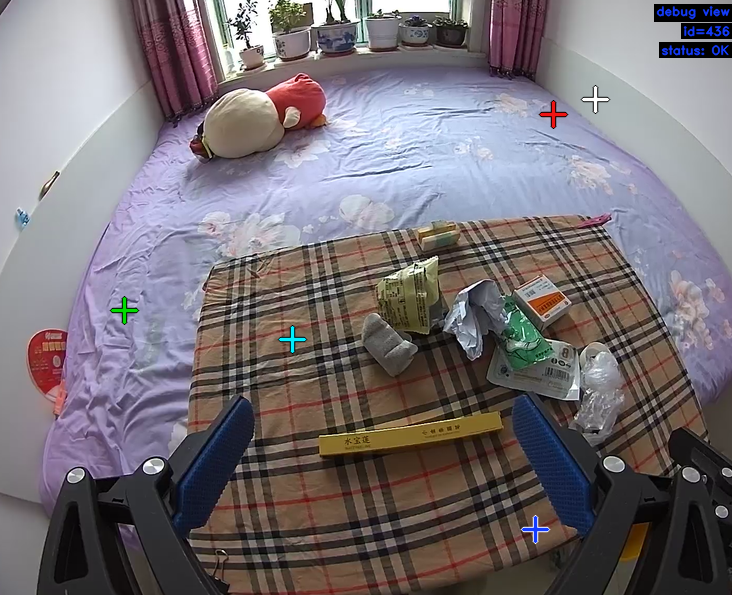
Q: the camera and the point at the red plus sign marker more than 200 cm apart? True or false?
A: false
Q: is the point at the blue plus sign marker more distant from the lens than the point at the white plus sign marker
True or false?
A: false
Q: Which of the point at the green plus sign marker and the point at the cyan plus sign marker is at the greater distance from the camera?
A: the point at the green plus sign marker
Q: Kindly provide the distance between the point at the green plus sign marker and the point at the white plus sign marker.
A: 198.8 cm
